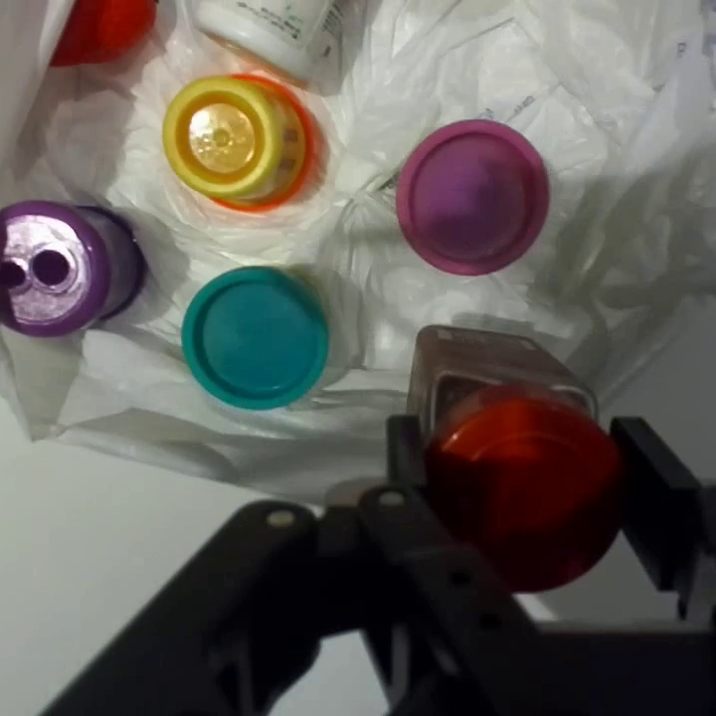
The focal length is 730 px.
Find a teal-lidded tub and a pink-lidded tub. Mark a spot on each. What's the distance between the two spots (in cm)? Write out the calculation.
Teal-lidded tub: at (256, 339), depth: about 25.5 cm
Pink-lidded tub: at (472, 197), depth: about 24.6 cm
Gap in the image plane: about 8.9 cm
Depth gap = 25.5 - 24.6 = 0.9 cm
Total distance = sqrt(gap in the image plane^2 + depth gap^2) = sqrt(8.9^2 + 0.9^2) = 8.9 cm
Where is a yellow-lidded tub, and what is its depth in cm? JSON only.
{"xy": [223, 137], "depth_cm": 23.5}
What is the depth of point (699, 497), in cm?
12.5
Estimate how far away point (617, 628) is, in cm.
9.7
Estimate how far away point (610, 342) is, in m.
0.260
